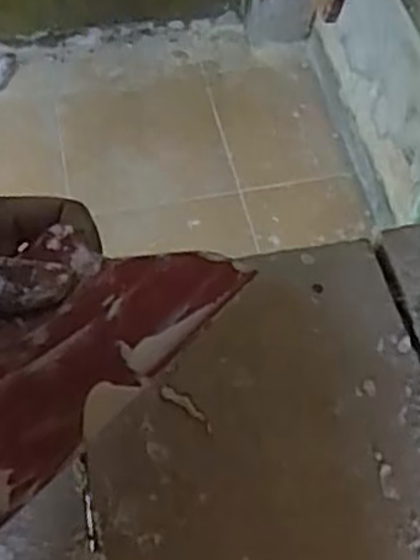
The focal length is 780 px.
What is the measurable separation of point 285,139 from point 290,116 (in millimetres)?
66

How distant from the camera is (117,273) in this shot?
0.947 ft

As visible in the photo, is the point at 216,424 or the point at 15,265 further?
the point at 216,424

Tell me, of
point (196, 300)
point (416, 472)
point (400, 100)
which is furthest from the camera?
point (400, 100)

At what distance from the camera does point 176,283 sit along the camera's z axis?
273 millimetres

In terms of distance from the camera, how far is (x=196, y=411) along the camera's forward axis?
13.32 inches

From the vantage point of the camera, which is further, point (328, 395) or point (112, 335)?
point (328, 395)

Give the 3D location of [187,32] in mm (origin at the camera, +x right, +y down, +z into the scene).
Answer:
(-56, -626, 1918)

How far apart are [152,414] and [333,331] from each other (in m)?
0.092

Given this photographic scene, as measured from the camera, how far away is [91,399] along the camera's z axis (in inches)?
9.66

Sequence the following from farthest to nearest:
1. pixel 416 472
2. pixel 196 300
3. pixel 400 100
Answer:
pixel 400 100 > pixel 416 472 > pixel 196 300

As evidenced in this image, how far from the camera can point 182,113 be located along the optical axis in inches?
73.42

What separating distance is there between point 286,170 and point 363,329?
148.3 centimetres

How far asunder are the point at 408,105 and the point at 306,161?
33.7 cm

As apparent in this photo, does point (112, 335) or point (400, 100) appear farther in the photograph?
point (400, 100)

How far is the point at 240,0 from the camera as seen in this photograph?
6.051ft

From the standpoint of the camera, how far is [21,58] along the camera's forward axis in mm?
1792

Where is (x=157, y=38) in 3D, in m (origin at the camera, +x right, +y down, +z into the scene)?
(-0.130, -0.594, 1.864)

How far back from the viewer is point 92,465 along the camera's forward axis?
325mm

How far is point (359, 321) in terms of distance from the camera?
1.204 feet

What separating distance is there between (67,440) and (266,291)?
6.41 inches

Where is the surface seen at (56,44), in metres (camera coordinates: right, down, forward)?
(-0.369, -0.562, 1.802)

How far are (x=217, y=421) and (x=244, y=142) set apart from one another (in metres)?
1.546
